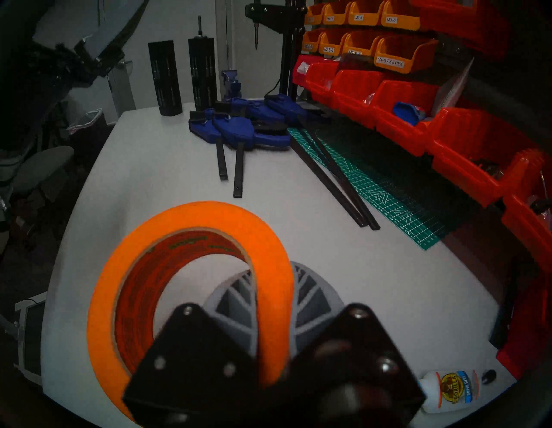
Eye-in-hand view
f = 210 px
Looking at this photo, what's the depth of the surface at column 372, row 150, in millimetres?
Around 448 mm.
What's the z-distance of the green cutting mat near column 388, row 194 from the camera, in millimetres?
Around 330 mm.
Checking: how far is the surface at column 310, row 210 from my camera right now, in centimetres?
Around 29.3 cm.
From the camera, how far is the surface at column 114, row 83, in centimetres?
Around 156.2 cm.
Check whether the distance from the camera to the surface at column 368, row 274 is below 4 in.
No.
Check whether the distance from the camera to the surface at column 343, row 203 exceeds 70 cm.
No.
